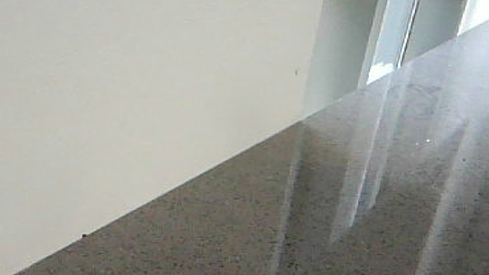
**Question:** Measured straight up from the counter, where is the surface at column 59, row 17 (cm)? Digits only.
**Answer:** 16.5

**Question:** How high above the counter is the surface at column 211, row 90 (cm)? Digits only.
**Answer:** 7.9

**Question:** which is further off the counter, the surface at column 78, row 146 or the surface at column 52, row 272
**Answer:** surface at column 78, row 146

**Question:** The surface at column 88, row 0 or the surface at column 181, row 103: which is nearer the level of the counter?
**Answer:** surface at column 181, row 103

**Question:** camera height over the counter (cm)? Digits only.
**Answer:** 27.4

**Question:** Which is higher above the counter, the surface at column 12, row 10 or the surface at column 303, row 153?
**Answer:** surface at column 12, row 10

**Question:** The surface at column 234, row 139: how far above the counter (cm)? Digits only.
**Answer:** 1.6

